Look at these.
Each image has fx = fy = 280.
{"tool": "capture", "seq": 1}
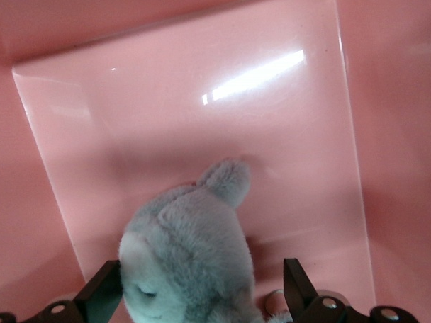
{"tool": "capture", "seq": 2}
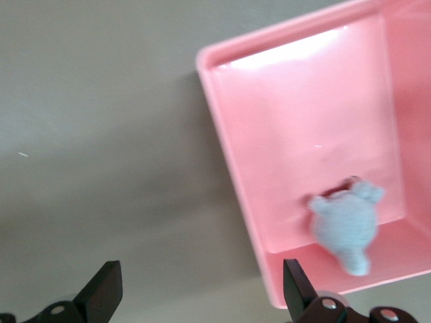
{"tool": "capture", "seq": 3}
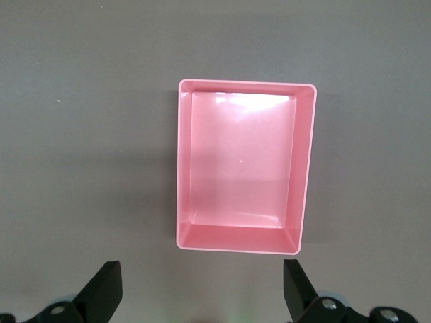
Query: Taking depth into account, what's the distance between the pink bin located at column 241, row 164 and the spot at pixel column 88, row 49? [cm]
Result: 40.2 cm.
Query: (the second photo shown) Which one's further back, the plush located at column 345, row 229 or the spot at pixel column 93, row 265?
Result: The spot at pixel column 93, row 265.
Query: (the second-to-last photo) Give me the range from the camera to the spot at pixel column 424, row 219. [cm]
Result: 37.4 cm.
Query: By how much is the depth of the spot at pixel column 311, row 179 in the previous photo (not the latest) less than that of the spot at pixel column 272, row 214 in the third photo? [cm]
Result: 21.9 cm.
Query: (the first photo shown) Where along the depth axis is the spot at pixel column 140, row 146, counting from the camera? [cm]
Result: 19.3 cm.
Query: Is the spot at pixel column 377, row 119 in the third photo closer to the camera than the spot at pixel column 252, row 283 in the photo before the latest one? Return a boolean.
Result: False
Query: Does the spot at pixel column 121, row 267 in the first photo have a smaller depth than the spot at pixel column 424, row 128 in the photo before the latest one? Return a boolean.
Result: True
